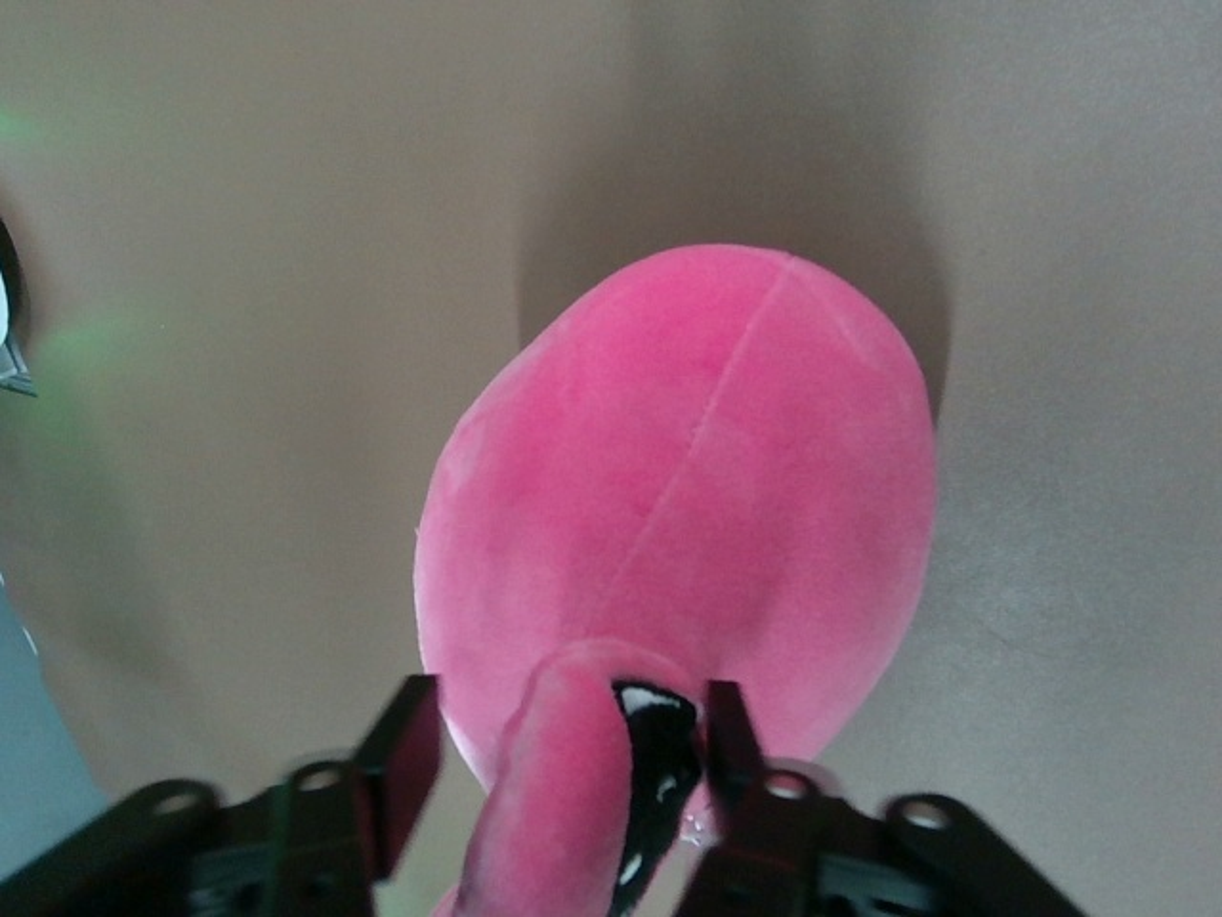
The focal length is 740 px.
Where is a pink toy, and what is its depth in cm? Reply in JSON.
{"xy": [680, 497], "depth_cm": 15.2}
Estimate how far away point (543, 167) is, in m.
0.250
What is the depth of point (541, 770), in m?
0.109
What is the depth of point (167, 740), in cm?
66.1
